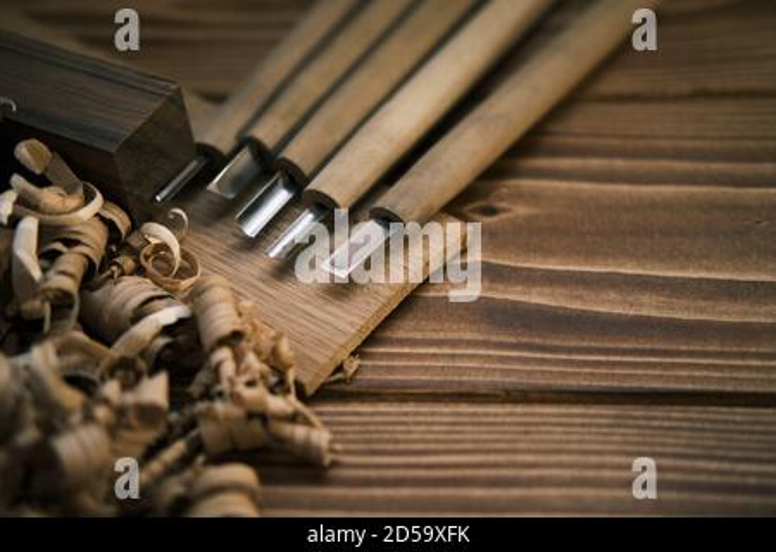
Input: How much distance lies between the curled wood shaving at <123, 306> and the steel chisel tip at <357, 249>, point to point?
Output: 0.080 metres
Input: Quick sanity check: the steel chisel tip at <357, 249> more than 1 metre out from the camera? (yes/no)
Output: no
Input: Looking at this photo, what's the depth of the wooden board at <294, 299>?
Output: 0.529 metres
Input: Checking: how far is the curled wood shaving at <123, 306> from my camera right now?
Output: 0.507 metres
